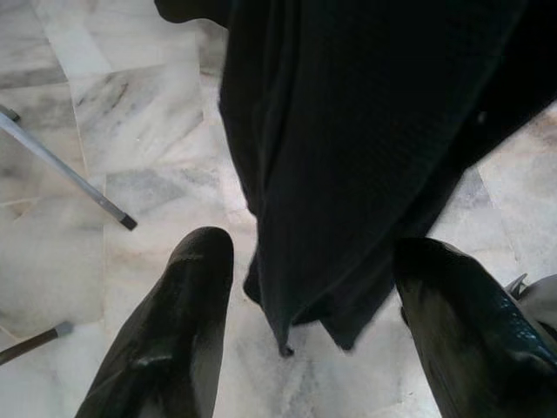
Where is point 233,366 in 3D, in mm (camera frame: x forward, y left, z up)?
(673, 93, -301)

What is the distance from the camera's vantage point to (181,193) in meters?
0.81

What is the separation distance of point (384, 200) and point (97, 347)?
774 millimetres

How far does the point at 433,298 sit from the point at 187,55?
3.423ft

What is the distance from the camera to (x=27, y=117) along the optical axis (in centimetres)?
89.3

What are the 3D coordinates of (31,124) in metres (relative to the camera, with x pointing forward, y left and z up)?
(0.887, 0.637, 0.219)

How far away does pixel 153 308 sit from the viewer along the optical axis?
63mm

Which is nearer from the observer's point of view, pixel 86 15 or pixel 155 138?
pixel 155 138

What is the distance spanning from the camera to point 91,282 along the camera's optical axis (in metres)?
0.73

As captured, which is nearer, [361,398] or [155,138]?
[361,398]

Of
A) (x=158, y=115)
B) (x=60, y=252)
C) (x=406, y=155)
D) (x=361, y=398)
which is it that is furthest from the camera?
(x=158, y=115)

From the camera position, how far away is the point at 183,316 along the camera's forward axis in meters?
0.06

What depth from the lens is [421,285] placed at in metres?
0.08

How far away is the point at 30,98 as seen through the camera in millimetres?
917

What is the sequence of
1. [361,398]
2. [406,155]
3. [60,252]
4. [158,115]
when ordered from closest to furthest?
1. [406,155]
2. [361,398]
3. [60,252]
4. [158,115]

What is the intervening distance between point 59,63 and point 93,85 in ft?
0.45

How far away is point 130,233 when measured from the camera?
0.78m

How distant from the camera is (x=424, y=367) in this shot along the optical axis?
0.08 m

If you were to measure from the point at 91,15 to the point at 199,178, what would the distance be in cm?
65.9

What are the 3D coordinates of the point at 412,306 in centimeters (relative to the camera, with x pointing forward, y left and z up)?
(8.7, -3.2, -2.4)

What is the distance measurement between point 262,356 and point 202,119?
0.58 meters

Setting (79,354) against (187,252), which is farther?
(79,354)

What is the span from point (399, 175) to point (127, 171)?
868 millimetres
